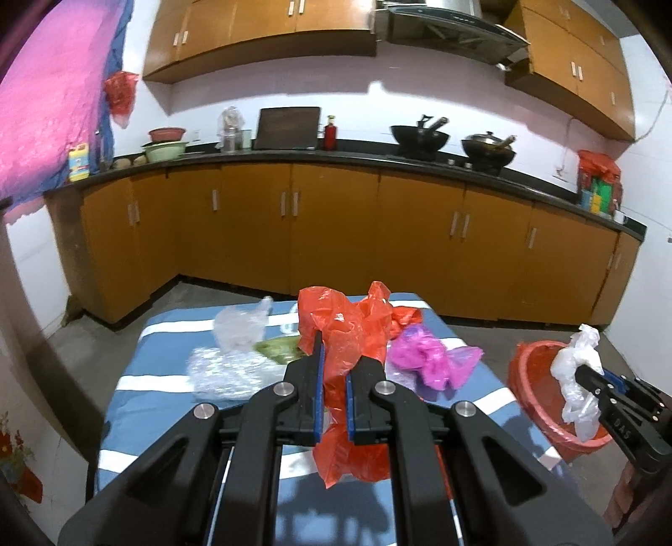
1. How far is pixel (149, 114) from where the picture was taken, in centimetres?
129.8 centimetres
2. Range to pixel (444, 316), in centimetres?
127.4 centimetres
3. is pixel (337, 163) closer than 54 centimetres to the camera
nope
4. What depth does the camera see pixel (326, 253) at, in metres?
1.197 metres
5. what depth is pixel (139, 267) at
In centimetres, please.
107.5 centimetres
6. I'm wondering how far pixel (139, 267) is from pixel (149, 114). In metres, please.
1.254 metres
